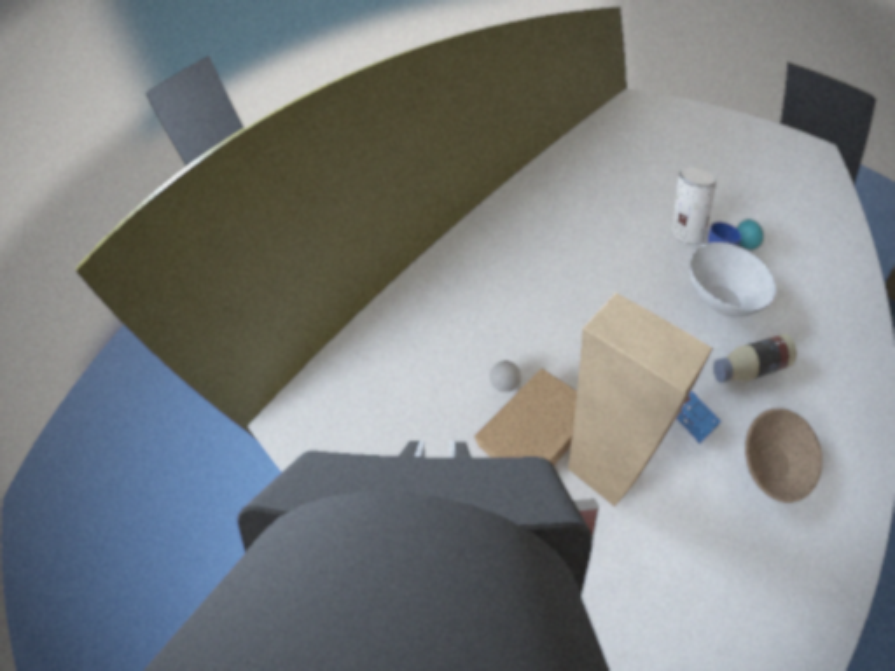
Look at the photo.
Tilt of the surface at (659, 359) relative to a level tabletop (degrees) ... 0
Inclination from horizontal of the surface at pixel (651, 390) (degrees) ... 90
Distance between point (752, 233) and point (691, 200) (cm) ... 13
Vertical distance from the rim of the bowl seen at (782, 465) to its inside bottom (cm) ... 3
